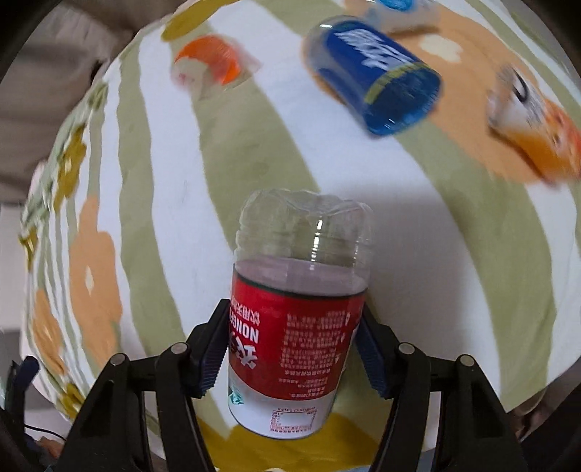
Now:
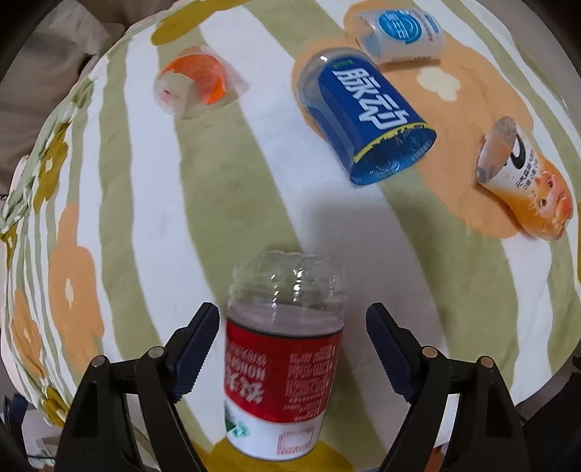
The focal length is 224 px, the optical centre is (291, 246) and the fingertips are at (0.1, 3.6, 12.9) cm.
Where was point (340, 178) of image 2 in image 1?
[358, 131]
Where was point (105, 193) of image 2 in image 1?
[125, 179]
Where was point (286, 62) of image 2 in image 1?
[295, 41]
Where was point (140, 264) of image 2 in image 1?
[159, 236]
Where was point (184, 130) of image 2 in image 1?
[201, 110]
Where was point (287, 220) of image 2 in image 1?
[307, 174]
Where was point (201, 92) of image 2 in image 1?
[216, 75]
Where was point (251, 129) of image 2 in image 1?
[266, 96]
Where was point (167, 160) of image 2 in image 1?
[185, 138]
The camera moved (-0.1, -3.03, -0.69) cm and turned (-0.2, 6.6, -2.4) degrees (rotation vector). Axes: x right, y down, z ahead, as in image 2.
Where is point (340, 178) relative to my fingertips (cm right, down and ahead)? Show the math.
Match in image 1: (358, 131)
Lens distortion: too large to triangulate
Depth ≈ 13.8 cm
Right of the camera ≈ 3.2 cm
Down from the camera ≈ -4.4 cm
From the fingertips = (right, down, depth) − fingertips = (3.2, -4.4, 13.8) − (0.1, 3.6, 12.9) = (3.1, -8.0, 0.9) cm
Is that point where the fingertips would close? no
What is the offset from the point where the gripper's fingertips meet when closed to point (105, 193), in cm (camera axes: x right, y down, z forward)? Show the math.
Match in image 1: (125, 179)
Lens distortion: too large to triangulate
Depth ≈ 19.0 cm
Right of the camera ≈ -22.0 cm
Down from the camera ≈ -6.3 cm
From the fingertips = (right, down, depth) − fingertips = (-22.0, -6.3, 19.0) − (0.1, 3.6, 12.9) = (-22.1, -9.9, 6.1) cm
Is that point where the fingertips would close? no
